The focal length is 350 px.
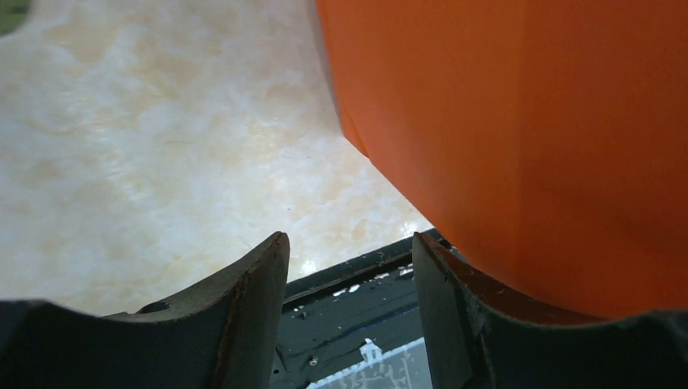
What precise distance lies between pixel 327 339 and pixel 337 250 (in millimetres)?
114

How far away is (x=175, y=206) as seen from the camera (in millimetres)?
281

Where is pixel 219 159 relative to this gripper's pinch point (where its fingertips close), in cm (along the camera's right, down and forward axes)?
(-10.3, -4.7, 12.6)

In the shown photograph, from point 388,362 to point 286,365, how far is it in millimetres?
129

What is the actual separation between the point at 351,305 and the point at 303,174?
0.165 m

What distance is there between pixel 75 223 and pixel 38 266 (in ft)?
0.154

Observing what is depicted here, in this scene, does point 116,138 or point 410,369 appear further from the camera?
point 410,369

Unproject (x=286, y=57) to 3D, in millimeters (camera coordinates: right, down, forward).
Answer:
(-47, -102, 259)

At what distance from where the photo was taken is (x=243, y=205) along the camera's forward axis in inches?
11.73

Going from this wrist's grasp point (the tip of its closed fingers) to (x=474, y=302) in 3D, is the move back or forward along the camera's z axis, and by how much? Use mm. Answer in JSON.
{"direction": "back", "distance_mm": 74}

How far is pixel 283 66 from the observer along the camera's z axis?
10.27 inches

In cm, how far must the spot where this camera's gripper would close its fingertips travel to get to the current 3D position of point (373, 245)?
21.4

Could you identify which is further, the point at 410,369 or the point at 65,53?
the point at 410,369

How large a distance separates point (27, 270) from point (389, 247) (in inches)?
12.03

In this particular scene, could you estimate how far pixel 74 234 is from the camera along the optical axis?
266 mm

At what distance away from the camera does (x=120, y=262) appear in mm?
286

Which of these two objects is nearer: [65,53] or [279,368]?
[65,53]

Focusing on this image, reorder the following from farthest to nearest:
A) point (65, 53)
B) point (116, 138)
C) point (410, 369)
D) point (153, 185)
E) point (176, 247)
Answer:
1. point (410, 369)
2. point (176, 247)
3. point (153, 185)
4. point (116, 138)
5. point (65, 53)

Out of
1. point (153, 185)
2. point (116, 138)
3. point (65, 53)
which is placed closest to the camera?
point (65, 53)

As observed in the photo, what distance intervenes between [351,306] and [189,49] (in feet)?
0.941

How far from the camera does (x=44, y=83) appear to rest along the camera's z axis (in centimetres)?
22.2

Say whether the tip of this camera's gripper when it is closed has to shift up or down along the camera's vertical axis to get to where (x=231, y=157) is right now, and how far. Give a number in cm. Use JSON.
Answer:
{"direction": "up", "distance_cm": 4.9}

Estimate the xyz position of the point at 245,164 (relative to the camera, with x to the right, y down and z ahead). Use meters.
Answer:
(-0.084, -0.024, 0.284)

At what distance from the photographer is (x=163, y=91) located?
9.61 inches

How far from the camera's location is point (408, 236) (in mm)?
367

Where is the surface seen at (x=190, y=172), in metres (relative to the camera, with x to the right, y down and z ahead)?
(-0.125, -0.018, 0.273)

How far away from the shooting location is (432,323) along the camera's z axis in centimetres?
11.2
